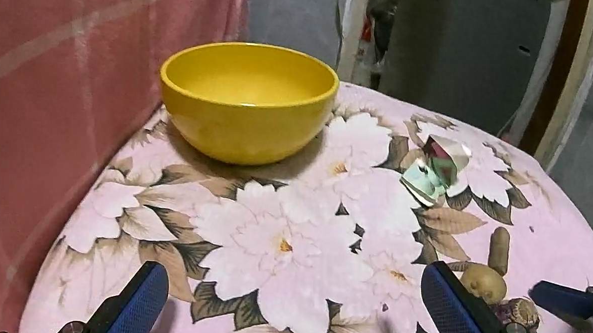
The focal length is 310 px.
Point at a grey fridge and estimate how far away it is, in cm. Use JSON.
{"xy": [469, 28], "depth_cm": 85.1}
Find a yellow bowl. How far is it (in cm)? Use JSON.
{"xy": [279, 111], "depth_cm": 18.4}
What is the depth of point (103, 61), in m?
0.167
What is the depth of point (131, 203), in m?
0.169
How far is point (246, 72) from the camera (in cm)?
28.4
